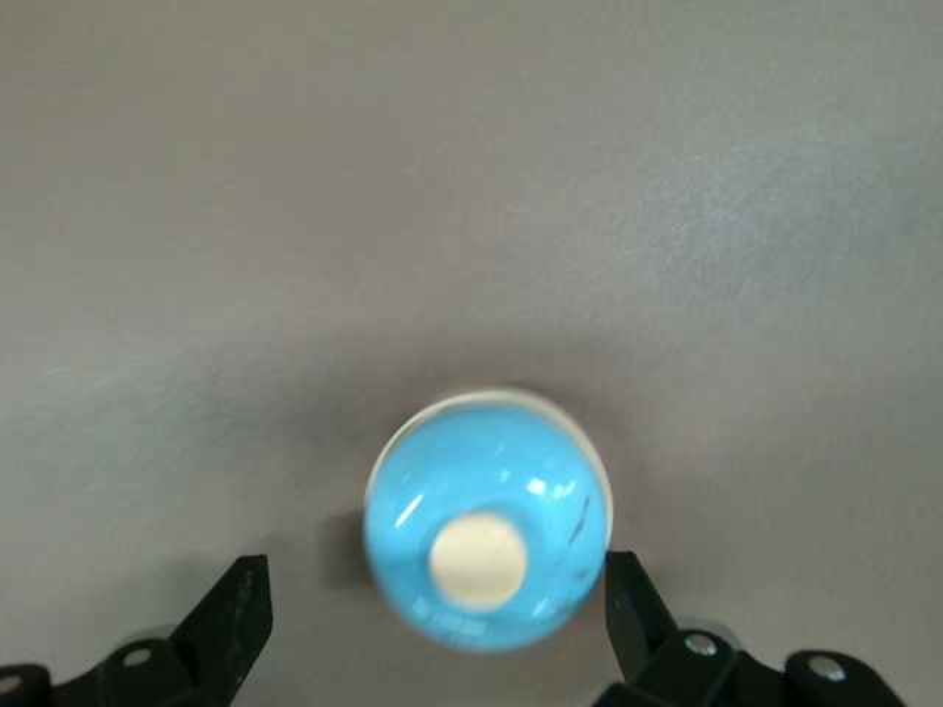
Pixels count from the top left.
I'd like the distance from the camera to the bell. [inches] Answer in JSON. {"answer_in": 5}
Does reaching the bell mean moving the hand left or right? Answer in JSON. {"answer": "right"}
